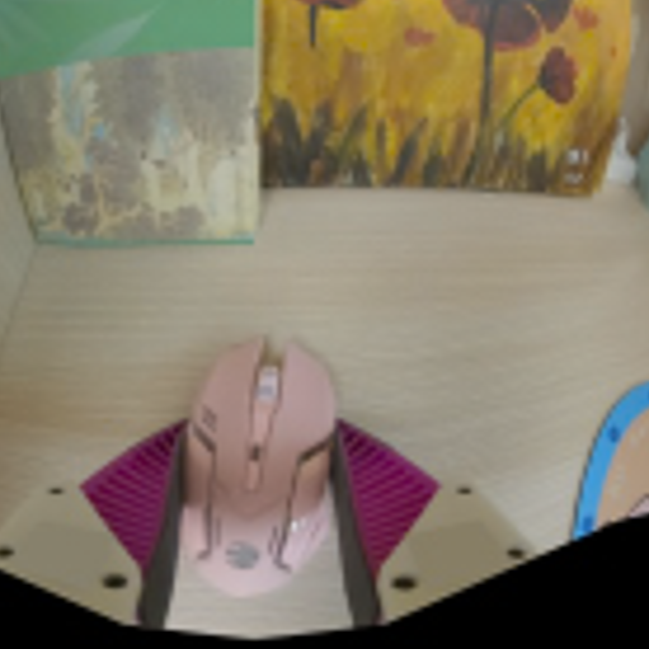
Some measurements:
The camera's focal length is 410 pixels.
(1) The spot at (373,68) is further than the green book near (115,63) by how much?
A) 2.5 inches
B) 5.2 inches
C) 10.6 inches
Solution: A
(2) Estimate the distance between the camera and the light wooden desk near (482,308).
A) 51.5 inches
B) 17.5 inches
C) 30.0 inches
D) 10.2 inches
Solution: D
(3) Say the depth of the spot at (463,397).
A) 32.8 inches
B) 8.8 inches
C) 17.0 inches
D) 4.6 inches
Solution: B
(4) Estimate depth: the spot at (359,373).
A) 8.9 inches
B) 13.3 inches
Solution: A
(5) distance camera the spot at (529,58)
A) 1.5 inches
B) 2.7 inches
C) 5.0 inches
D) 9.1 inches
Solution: D
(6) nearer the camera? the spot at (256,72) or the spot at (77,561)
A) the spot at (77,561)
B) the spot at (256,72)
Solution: A
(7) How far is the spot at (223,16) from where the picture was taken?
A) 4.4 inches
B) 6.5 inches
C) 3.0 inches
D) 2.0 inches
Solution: B
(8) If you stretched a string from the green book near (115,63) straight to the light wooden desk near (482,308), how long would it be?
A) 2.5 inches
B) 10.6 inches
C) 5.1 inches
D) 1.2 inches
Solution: B
